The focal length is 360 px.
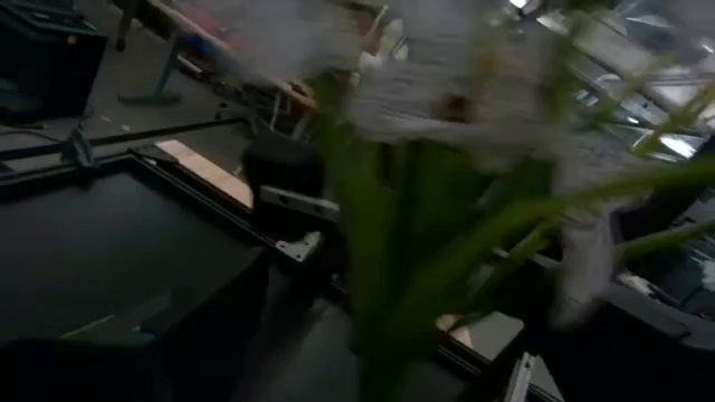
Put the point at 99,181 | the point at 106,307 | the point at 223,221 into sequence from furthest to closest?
the point at 223,221 > the point at 99,181 > the point at 106,307

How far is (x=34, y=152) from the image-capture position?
1.751 metres

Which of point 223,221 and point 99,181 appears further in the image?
point 223,221

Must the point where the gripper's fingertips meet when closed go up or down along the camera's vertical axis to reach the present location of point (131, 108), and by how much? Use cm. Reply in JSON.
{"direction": "up", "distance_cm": 72.7}

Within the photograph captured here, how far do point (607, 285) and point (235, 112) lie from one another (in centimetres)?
400.7

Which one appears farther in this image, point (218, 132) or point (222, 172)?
point (218, 132)

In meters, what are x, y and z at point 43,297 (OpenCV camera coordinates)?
(-0.308, 0.091, 0.348)

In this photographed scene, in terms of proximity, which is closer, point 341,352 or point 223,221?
point 341,352

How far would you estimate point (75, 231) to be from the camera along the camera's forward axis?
0.431m

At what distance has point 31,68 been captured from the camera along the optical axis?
1773 mm

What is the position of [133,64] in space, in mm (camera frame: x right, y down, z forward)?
(-2119, -1312, 3353)

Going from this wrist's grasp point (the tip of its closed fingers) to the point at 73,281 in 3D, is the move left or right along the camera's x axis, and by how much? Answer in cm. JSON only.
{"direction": "left", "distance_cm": 31.2}

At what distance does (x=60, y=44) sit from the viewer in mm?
1798

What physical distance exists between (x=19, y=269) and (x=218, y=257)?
0.219 metres

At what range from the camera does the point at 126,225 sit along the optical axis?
486 millimetres

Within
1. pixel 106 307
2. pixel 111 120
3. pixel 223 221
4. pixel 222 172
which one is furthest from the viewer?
pixel 111 120

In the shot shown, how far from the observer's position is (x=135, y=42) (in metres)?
3.832

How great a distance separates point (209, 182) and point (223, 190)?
3.2cm

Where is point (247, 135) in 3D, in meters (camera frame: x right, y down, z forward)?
(-1.087, -0.664, 3.496)

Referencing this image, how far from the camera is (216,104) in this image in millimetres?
3733

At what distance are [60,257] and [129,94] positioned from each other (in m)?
2.977

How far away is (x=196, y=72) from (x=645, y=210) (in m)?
4.528

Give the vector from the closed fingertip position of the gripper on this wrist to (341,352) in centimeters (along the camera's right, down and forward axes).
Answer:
(-3.6, 19.1, 40.3)

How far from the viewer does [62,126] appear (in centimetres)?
202.4

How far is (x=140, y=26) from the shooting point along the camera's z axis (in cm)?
433.8

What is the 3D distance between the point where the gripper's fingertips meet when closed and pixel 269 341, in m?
0.402

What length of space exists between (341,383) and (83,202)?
0.416m
